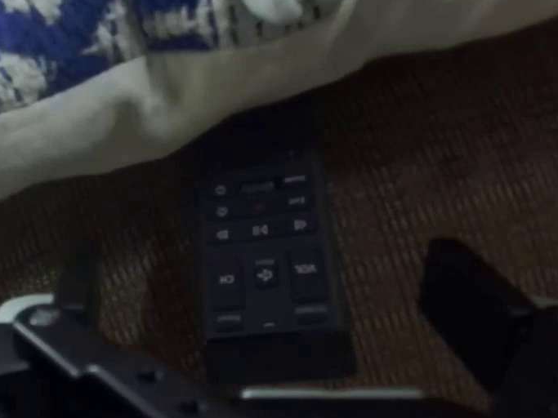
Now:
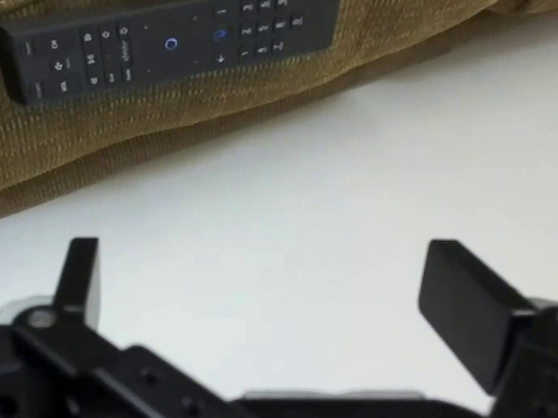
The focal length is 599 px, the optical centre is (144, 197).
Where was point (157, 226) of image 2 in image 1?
out of view
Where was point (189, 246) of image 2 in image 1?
out of view
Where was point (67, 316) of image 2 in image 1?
on the gripper
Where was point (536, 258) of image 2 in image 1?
out of view
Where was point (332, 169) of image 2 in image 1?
out of view
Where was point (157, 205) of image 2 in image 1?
out of view
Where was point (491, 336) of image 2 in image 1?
on the gripper
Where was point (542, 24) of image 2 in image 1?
out of view
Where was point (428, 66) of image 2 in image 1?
out of view
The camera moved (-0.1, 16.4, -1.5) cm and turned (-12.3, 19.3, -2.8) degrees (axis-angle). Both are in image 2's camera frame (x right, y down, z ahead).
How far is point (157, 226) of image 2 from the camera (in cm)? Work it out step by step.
Same point in image 1: out of view, so can't triangulate
Depth ≈ 45.3 cm
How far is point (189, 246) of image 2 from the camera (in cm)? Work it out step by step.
Same point in image 1: out of view, so can't triangulate
Depth ≈ 44.4 cm
